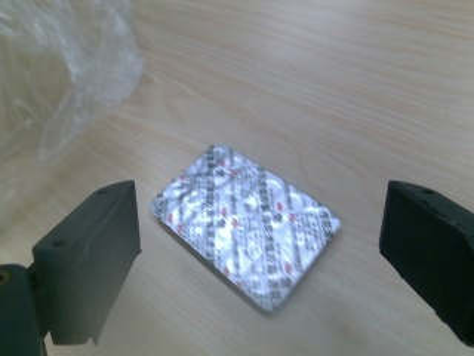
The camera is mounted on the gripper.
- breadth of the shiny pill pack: 6.0 cm
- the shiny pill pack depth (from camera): 16.3 cm
